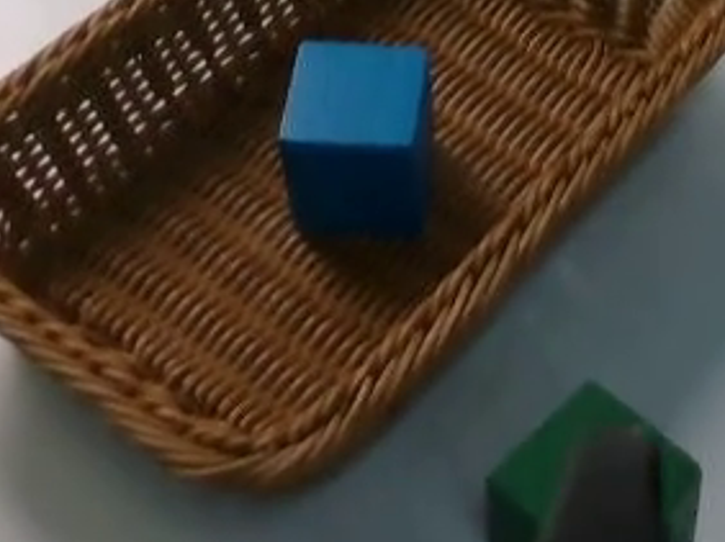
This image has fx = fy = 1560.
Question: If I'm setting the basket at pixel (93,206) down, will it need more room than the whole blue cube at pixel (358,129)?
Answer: yes

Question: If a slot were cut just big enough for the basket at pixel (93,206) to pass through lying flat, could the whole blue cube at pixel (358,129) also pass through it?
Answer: yes

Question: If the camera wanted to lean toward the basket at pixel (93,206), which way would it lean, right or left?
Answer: left

